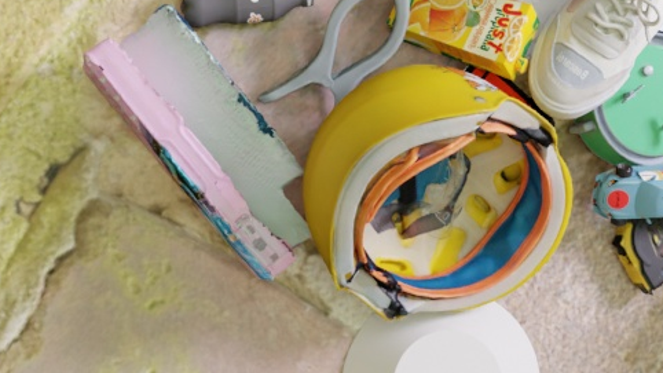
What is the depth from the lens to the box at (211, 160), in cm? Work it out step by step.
Edges: (107, 40), (291, 264)
True size across the view: about 23.6 cm
Size in the image = sqrt((291 - 107)^2 + (264 - 40)^2) = 290 px
Focal length: about 1260 px
Depth = focal length * true size / size in the image = 1260 * 23.6 / 290 = 102.5 cm
